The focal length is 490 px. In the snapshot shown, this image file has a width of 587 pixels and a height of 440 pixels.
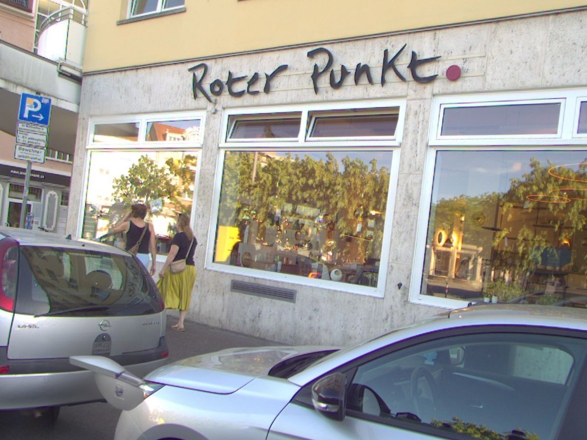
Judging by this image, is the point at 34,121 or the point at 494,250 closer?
the point at 34,121

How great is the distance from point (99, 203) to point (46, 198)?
18349 mm

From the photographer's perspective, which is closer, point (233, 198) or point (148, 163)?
point (233, 198)

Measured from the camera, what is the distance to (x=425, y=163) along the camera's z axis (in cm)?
635

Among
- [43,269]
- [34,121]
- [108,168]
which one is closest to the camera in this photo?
[43,269]

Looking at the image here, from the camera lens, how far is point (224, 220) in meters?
8.58

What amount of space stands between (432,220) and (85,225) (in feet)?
23.7

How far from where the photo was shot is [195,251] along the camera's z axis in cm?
765

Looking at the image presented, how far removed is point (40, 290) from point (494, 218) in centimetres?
965

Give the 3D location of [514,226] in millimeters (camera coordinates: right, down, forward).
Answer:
(8461, 255, 18475)

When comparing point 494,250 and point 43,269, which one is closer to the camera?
point 43,269

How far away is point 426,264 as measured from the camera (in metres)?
6.37

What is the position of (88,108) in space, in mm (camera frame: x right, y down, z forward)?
(-4122, -2156, 10521)

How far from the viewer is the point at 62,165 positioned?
26874mm

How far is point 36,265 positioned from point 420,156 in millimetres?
4598

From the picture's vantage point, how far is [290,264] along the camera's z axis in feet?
34.6

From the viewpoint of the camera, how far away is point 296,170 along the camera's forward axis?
53.5 ft

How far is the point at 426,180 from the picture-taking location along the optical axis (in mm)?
6412

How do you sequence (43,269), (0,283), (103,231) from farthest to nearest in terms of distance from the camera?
(103,231), (43,269), (0,283)

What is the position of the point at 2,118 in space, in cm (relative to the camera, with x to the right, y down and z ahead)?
(-690, -231, 1247)

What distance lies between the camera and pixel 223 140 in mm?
8449

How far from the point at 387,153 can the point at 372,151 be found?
0.25 meters

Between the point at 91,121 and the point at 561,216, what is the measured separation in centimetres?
1347
